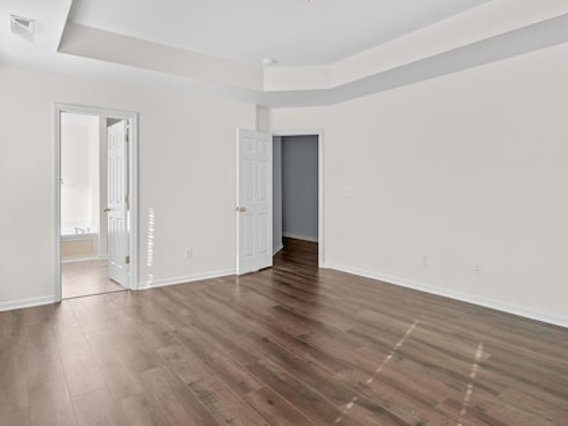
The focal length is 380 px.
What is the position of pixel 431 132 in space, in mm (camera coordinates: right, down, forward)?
(1799, -984, 4537)

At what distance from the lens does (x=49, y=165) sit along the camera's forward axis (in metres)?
4.26

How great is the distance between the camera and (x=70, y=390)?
2.50 m

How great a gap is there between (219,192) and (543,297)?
4.09 metres

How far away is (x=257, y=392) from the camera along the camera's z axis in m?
2.43

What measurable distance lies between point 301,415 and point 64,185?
23.3 ft

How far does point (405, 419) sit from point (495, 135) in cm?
310

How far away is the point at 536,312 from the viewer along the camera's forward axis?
367 cm

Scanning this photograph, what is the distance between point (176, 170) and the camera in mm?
5134

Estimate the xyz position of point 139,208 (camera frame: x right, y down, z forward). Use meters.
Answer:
(-1.82, -0.07, 4.87)

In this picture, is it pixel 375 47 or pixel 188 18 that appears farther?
pixel 375 47

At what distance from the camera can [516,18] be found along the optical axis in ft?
10.1

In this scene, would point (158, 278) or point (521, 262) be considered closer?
point (521, 262)

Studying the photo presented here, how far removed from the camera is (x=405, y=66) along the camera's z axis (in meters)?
4.06

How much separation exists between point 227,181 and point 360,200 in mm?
1978

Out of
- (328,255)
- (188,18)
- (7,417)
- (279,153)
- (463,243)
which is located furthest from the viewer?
(279,153)

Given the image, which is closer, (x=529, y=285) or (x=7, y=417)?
(x=7, y=417)

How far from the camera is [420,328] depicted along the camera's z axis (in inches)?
137

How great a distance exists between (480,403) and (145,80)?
4534mm

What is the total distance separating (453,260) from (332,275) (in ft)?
5.71

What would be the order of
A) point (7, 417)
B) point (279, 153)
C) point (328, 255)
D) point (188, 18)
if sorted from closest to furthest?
point (7, 417), point (188, 18), point (328, 255), point (279, 153)

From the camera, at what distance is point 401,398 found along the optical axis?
2335 millimetres

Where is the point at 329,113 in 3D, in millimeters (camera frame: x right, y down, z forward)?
(724, -1558, 5853)
